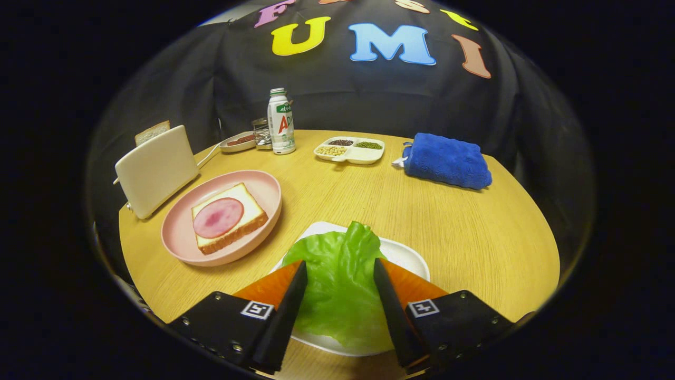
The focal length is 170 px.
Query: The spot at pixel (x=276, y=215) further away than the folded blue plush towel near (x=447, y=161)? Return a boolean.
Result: False
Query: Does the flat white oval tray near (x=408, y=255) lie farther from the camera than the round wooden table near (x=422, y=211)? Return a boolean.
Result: False
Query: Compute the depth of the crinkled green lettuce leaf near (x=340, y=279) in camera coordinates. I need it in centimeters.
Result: 12.8
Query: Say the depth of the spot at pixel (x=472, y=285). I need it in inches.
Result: 4.8
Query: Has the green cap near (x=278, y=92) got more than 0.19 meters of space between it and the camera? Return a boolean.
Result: True
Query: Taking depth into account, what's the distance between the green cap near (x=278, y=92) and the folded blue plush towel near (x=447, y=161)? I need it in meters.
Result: 0.434
